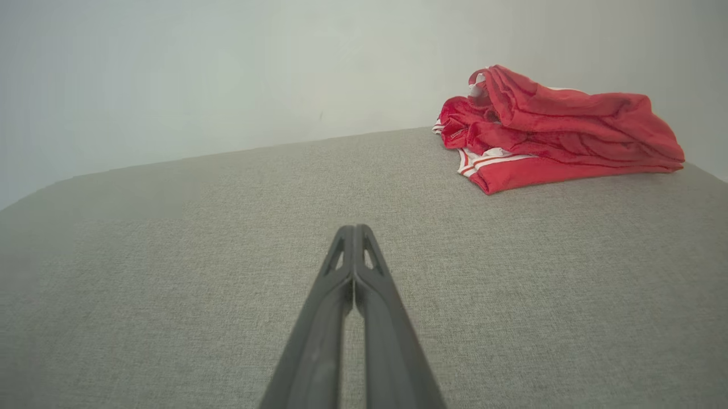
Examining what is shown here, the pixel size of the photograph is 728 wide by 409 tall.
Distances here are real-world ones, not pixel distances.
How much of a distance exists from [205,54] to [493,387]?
0.71 m

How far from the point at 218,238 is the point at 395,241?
0.17 metres

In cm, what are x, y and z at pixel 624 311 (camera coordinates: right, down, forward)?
(15.9, 5.2, 16.5)

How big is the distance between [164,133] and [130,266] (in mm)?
534

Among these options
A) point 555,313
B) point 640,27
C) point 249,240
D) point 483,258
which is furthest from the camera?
point 640,27

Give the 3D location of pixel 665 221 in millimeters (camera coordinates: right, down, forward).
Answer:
(243, -5, 214)

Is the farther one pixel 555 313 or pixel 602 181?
pixel 602 181

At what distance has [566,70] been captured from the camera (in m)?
0.55

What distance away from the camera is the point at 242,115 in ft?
2.02

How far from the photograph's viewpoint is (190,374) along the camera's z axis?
172mm

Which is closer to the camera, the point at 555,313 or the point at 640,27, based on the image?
the point at 555,313

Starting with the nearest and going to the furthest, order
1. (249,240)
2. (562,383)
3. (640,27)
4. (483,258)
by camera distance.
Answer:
(562,383)
(483,258)
(249,240)
(640,27)

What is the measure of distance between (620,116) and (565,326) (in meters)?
0.20

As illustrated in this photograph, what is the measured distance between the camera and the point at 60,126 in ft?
2.05

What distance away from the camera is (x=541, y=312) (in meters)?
0.17

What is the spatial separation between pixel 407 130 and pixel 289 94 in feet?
0.98

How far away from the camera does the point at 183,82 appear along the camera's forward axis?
576 mm

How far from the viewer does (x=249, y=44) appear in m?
0.54

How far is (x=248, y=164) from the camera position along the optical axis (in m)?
0.39

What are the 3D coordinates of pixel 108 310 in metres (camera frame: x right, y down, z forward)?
(-0.206, 0.067, 0.216)

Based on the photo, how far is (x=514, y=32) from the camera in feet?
1.69

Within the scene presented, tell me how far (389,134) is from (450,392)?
371 millimetres

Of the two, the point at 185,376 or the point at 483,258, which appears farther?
the point at 483,258
